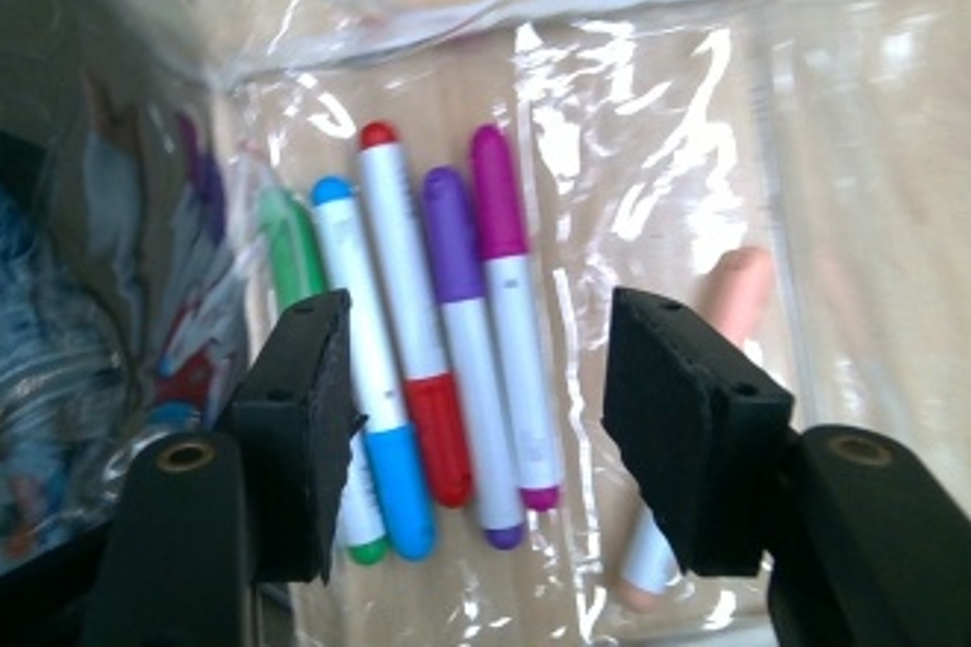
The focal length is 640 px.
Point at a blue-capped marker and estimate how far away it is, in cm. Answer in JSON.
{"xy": [389, 436], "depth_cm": 21.7}
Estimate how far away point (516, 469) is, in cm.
22.1
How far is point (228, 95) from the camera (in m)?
0.229
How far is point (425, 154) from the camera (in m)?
0.233
